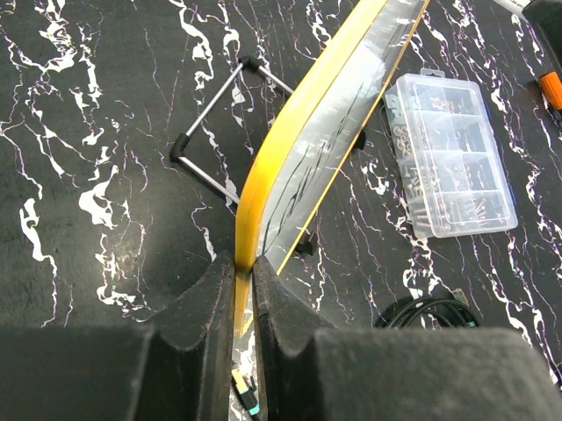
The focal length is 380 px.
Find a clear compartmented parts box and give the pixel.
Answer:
(450, 158)

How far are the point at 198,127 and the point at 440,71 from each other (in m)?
0.389

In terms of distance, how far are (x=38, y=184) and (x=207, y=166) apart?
0.150 m

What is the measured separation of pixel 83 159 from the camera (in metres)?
0.320

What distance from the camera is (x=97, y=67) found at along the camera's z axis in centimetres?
34.5

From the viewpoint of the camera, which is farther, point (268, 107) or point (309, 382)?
point (268, 107)

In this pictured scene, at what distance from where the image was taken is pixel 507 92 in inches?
25.06

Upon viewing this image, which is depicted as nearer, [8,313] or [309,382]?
[309,382]

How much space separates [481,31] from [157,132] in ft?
1.889

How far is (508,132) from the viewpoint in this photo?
611 mm

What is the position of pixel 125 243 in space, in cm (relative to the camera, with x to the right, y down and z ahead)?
(-13.5, 2.8, 31.9)

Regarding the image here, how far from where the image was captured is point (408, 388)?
31mm

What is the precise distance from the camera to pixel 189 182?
1.176 ft

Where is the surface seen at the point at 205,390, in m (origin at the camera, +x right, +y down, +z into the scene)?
(-0.010, 0.024, 0.050)

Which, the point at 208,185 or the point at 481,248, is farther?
the point at 481,248

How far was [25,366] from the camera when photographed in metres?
0.029

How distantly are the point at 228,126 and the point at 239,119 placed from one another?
0.052 feet

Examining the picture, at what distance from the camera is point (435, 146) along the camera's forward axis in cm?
47.4
